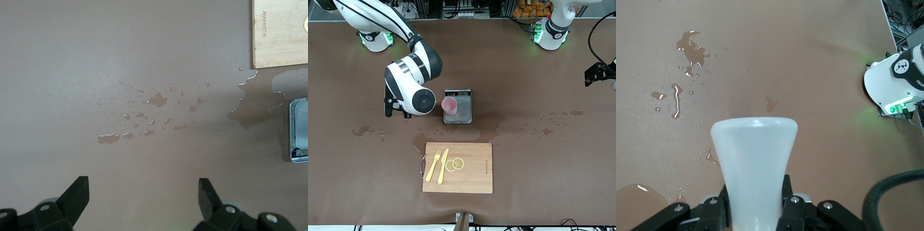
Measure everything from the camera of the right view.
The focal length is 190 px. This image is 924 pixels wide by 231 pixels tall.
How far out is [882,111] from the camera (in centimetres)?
57.6

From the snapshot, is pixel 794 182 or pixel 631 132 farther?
pixel 794 182

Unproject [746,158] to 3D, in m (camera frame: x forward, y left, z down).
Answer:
(0.123, 0.016, 0.028)

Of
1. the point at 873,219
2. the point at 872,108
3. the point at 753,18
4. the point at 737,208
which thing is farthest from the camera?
the point at 872,108

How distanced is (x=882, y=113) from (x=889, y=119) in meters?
0.035

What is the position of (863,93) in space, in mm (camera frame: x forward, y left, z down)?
(580, -289, -70)

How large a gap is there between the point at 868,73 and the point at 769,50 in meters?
0.329

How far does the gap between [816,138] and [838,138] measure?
6.7cm

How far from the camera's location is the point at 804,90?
48.9 cm

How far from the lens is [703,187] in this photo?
0.330 meters

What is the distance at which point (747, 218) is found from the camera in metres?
0.120

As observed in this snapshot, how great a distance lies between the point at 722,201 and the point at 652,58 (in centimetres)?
36.6

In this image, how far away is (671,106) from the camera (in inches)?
13.87

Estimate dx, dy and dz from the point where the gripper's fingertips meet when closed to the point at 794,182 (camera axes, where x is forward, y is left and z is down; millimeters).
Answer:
(234, -62, 82)

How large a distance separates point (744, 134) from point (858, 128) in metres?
0.474

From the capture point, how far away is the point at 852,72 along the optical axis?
0.589 meters

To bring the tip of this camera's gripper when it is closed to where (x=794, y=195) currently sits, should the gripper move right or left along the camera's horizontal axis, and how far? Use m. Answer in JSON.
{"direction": "right", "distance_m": 0.026}

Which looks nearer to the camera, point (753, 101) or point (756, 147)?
point (756, 147)

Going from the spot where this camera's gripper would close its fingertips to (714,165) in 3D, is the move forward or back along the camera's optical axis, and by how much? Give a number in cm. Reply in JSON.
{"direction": "forward", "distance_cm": 18.5}

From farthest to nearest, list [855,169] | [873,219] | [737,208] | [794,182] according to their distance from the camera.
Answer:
[855,169] > [794,182] > [737,208] > [873,219]

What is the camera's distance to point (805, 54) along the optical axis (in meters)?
0.532

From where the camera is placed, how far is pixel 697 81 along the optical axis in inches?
15.25

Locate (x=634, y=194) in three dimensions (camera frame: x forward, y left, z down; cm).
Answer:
(29.0, 21.4, 12.3)

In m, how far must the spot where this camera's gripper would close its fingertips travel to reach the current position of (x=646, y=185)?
0.240

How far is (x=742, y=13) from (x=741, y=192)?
1.625 feet

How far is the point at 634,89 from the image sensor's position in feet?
1.106
